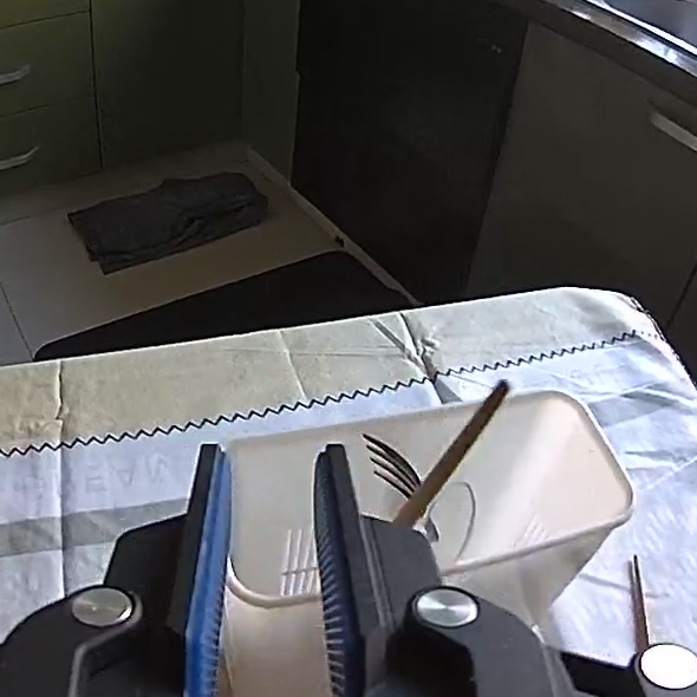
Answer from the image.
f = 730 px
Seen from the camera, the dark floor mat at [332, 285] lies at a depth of 1648 mm.
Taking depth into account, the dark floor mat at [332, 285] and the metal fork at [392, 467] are 1397 mm apart.
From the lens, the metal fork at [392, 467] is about 256 mm away.
